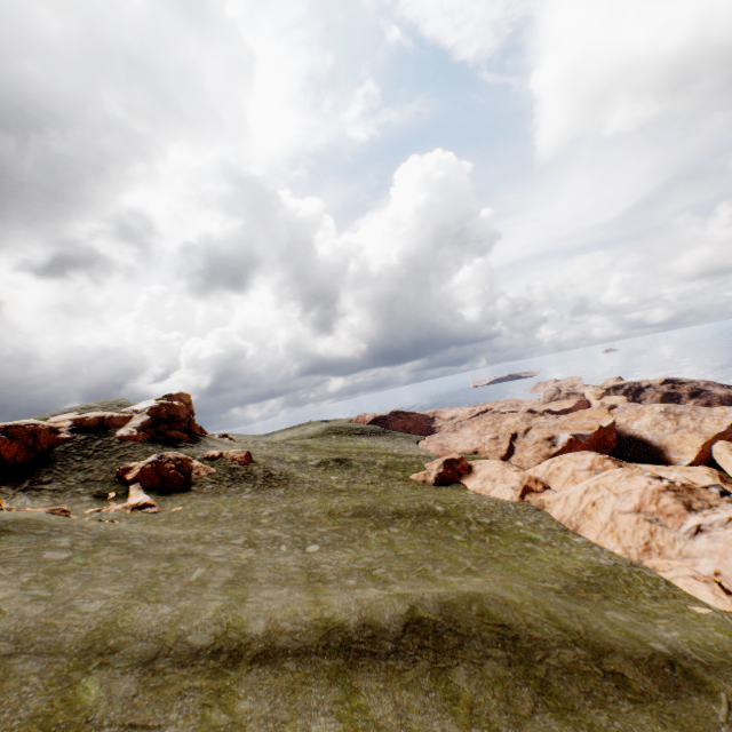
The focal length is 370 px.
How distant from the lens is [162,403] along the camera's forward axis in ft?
152

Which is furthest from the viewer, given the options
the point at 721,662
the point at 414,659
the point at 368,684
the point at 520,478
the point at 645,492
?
the point at 520,478

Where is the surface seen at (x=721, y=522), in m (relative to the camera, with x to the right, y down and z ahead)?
(24.26, 10.66, 25.00)

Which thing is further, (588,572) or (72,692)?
(588,572)

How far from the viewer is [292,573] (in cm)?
1766

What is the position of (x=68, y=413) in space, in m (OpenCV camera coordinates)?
(-34.11, 5.43, 41.91)

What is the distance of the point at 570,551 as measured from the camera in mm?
27469

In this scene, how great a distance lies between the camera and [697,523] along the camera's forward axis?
25.9 metres

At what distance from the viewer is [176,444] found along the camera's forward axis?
42.2 meters

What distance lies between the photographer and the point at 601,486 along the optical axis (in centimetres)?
3259

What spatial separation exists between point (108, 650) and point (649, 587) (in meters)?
27.9

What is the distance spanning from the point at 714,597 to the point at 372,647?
74.9 feet

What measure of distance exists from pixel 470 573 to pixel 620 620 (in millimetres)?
7181

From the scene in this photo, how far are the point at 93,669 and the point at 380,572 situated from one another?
13.6 metres

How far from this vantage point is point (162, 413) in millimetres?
44406

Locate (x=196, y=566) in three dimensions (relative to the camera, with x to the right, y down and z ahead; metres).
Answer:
(-7.78, 9.19, 16.77)

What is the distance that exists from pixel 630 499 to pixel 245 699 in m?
32.2

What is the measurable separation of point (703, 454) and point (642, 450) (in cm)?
994

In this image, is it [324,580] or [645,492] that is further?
[645,492]

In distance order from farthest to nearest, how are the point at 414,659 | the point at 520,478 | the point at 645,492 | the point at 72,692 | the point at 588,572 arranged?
the point at 520,478 → the point at 645,492 → the point at 588,572 → the point at 414,659 → the point at 72,692

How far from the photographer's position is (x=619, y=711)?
37.3ft

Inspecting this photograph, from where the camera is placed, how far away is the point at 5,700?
7820 mm
